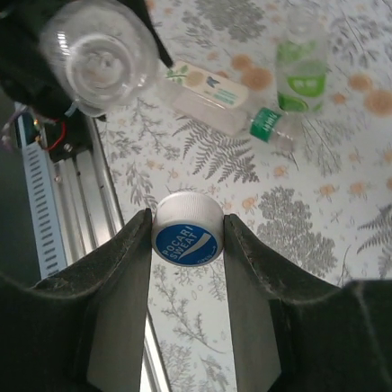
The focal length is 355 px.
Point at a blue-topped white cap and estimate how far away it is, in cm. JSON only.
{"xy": [188, 233], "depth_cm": 13.6}
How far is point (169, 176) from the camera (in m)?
0.497
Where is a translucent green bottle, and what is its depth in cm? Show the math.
Position in the image: (301, 73)
Edges: (275, 58), (326, 58)
Size in pixels = 326 - 275 = 51 px
Actual size ≈ 5.6 cm
Depth = focal length * actual size / size in pixels = 355 * 5.6 / 51 = 39.0 cm
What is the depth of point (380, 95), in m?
0.468
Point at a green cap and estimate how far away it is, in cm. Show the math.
Position in the image: (265, 124)
Edges: (256, 136), (271, 110)
Size in pixels = sqrt((271 - 256)^2 + (136 - 110)^2) = 30 px
Actual size ≈ 3.8 cm
Depth = focal length * actual size / size in pixels = 355 * 3.8 / 30 = 45.0 cm
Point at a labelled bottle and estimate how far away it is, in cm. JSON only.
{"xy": [204, 93], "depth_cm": 46.3}
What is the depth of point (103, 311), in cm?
6.6
